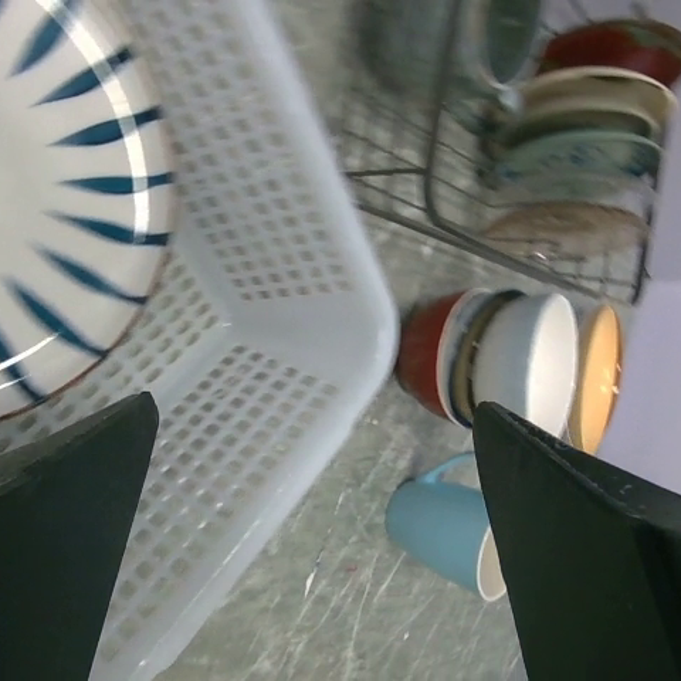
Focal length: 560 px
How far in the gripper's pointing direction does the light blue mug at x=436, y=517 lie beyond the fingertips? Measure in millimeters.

105 mm ahead.

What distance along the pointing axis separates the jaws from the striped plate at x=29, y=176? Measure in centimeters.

It's 11.6 cm.

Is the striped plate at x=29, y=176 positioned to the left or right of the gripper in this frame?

For the striped plate at x=29, y=176, it's left.

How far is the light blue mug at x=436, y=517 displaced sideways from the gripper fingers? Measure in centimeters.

Roughly 9.0 cm right.

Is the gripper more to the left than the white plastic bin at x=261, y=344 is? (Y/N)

N.

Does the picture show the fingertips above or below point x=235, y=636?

The fingertips appear above point x=235, y=636 in the picture.

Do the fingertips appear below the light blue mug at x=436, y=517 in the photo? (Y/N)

N.

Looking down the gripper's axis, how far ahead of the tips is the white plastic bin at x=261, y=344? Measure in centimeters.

About 13.1 cm along the axis.

